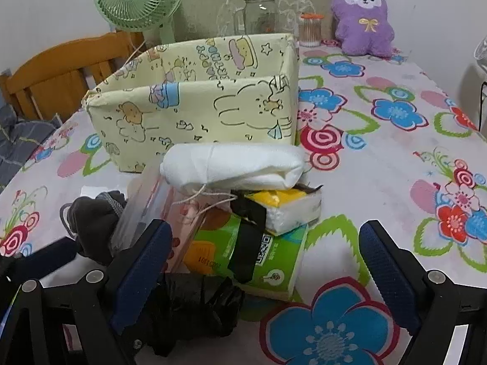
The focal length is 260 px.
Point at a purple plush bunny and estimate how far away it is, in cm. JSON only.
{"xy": [358, 6], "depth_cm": 48.0}
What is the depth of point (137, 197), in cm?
18.6
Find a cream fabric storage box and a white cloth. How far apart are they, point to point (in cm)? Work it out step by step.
Cream fabric storage box: pixel (216, 89), depth: about 18.5 cm
White cloth: pixel (251, 166), depth: about 14.5 cm
Gap in the image plane: about 6.1 cm
Depth gap = 18.5 - 14.5 = 4.0 cm
Straight-line distance = sqrt(gap in the image plane^2 + depth gap^2) = sqrt(6.1^2 + 4.0^2) = 7.3 cm
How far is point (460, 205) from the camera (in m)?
0.18
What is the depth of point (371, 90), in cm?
37.1
